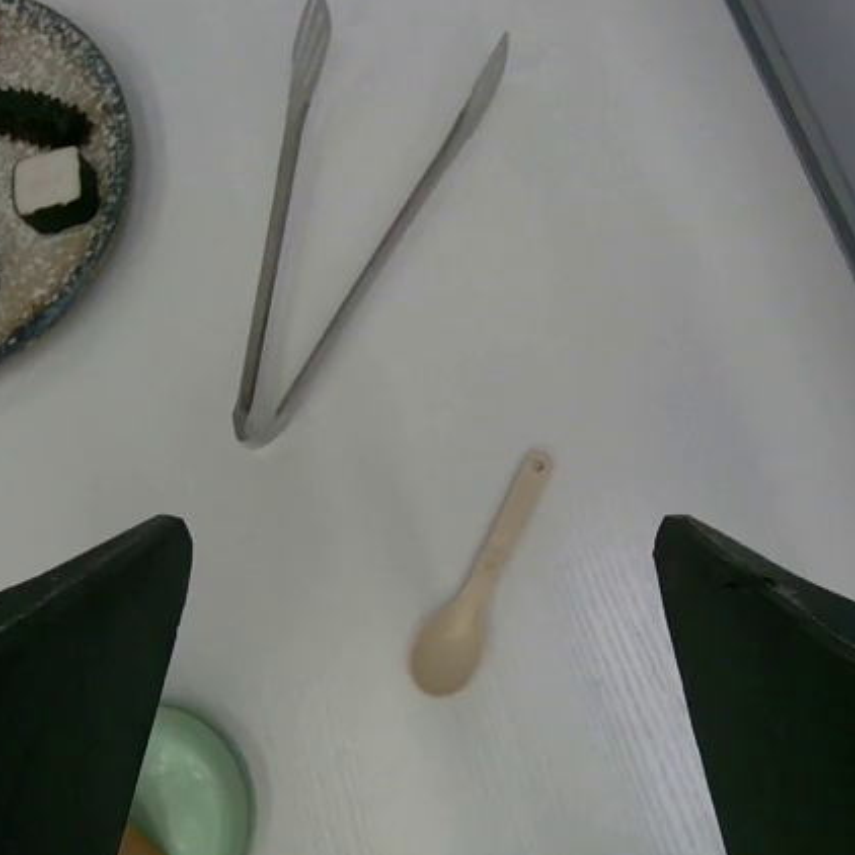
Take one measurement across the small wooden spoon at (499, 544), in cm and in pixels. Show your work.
Actual size ~ 13.5 cm
Opposite edges: (427, 691), (546, 451)
Size in the image = sqrt((546 - 427)**2 + (691 - 451)**2) = 268 px
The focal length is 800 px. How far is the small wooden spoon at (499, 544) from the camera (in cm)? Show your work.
Depth = focal length * actual size / size in the image = 800 * 13.5 / 268 = 40.3 cm
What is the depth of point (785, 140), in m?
0.461
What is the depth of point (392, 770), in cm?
38.3
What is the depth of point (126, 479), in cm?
42.6
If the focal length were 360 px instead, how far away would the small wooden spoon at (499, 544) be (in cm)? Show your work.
Depth = focal length * actual size / size in the image = 360 * 13.5 / 268 = 18.1 cm
